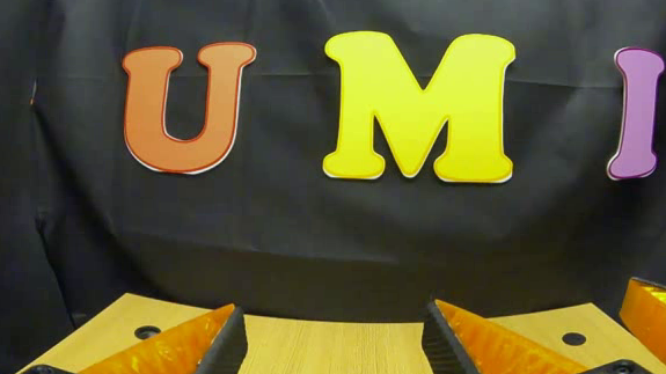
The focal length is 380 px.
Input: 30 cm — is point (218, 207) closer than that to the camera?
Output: No
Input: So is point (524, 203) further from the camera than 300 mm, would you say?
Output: Yes
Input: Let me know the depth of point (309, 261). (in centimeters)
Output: About 63.1 cm
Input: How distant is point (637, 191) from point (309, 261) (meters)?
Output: About 0.684 m
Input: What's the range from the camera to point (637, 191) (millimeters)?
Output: About 579 mm
